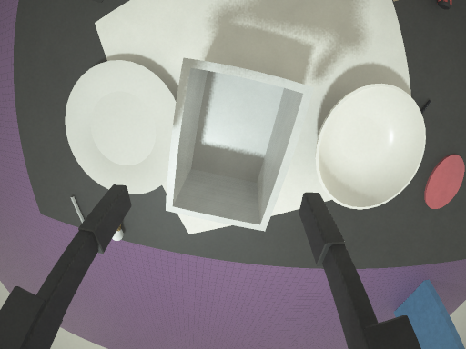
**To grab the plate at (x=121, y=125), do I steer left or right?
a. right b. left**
b

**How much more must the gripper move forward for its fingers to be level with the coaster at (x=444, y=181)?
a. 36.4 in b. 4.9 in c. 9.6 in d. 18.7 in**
b

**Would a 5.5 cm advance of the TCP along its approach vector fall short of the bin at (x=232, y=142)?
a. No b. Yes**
b

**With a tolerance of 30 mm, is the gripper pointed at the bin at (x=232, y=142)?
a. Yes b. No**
a

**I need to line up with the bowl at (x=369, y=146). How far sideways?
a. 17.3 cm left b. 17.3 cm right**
b

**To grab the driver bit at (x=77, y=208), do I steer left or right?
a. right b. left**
b

